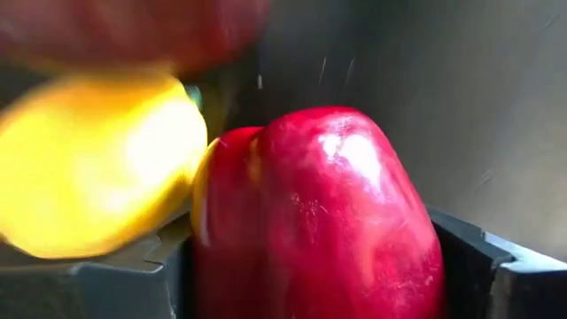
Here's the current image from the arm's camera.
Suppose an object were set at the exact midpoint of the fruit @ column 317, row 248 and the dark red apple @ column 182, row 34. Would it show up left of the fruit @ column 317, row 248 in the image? Yes
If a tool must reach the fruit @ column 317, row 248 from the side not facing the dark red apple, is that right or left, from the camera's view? Right
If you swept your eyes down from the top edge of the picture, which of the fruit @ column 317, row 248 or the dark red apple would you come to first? The dark red apple
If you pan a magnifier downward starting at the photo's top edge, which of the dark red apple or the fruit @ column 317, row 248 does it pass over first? The dark red apple
